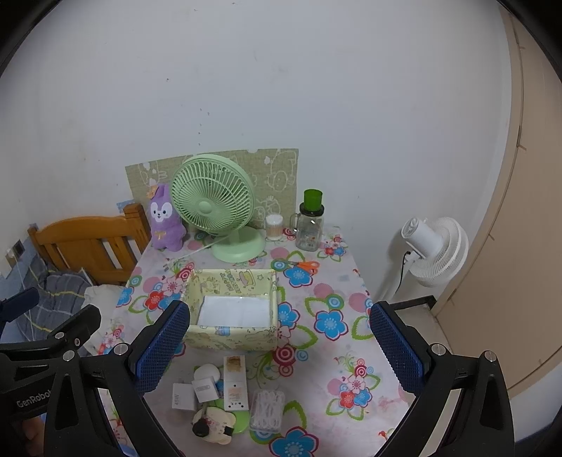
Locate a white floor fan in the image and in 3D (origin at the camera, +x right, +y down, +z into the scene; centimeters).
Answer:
(436, 250), at (57.9, 3.5, 64.8)

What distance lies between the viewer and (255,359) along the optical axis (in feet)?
1.310

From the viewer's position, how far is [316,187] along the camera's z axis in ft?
2.318

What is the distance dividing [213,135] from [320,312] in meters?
0.578

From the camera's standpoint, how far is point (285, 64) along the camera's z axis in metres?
0.458

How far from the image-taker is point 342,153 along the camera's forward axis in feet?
2.088

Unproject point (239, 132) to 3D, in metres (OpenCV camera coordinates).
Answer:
(-0.118, -0.320, 0.577)

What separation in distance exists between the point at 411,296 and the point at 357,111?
119.4 cm

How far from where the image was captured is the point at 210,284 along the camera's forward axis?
491mm

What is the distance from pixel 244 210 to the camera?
500mm

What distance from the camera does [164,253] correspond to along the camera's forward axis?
66.4 centimetres

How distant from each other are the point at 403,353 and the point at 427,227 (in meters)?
0.757

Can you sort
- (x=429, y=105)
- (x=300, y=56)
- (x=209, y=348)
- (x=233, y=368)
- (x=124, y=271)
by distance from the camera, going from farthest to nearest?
1. (x=124, y=271)
2. (x=429, y=105)
3. (x=300, y=56)
4. (x=209, y=348)
5. (x=233, y=368)

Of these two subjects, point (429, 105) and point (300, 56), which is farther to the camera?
point (429, 105)

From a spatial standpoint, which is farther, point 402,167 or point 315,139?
point 402,167

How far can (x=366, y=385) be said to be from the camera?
1.113 ft

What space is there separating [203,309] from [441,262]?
781 millimetres

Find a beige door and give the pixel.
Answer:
[520,211]

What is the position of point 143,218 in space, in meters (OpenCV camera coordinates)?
(-0.504, -0.084, 0.683)
